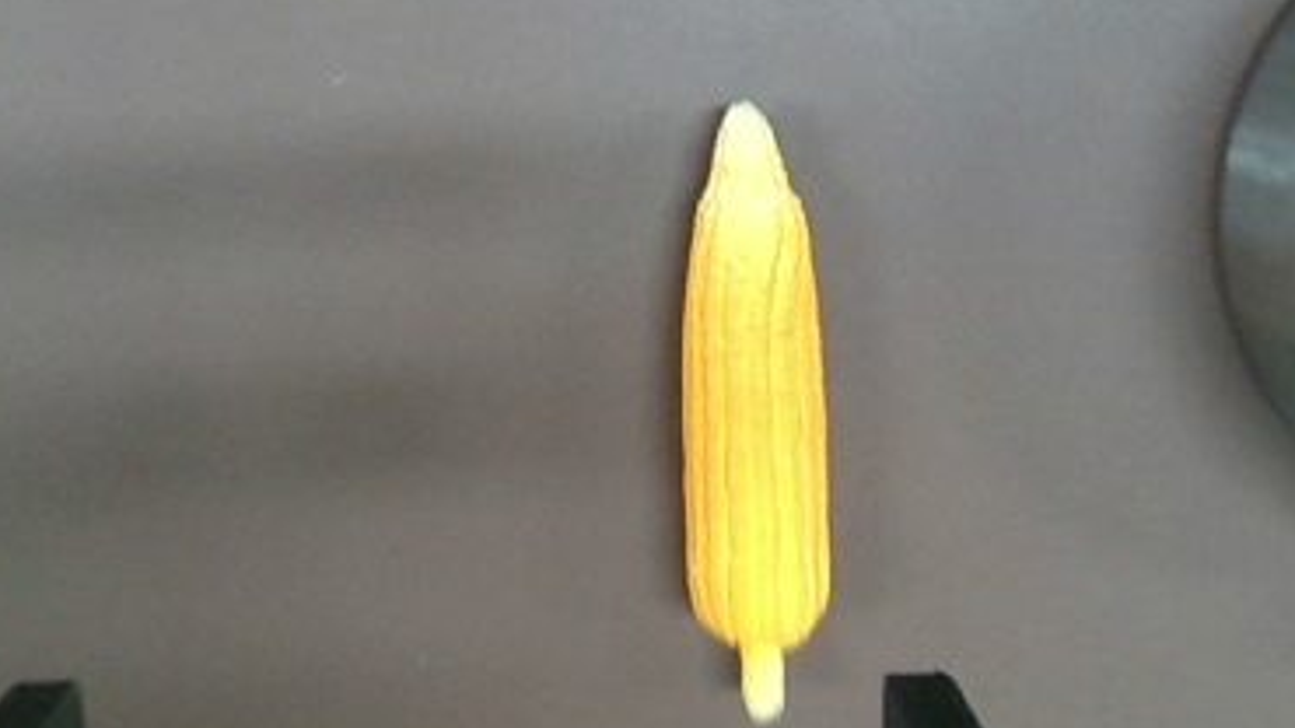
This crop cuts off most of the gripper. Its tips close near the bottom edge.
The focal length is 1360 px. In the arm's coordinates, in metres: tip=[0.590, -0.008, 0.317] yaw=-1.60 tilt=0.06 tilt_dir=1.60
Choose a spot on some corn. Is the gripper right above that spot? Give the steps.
Corn: at (754, 393)
Where the gripper would land: (594, 269)
Error right in the image ≈ 0.053 m
Error up in the image ≈ -0.035 m
Image right, in the arm's axes = (cos(yaw), sin(yaw)) = (cos(-1.60), sin(-1.60)) = (-0.029, -1.000)
Image up, in the arm's axes = (-sin(yaw), cos(yaw)) = (1.000, -0.029)
Move = error right * image right + error up * image up = 0.053 * (-0.029, -1.000) + (-0.035) * (1.000, -0.029) = (-0.037, -0.052) m
Goal = tip + move = (0.590, -0.008) + (-0.037, -0.052) = (0.553, -0.060) m
Distance to move = sqrt((-0.037)^2 + (-0.052)^2) = 0.064 m
Lined up (within 0.02 m)? 0.064 >= 0.02, so no
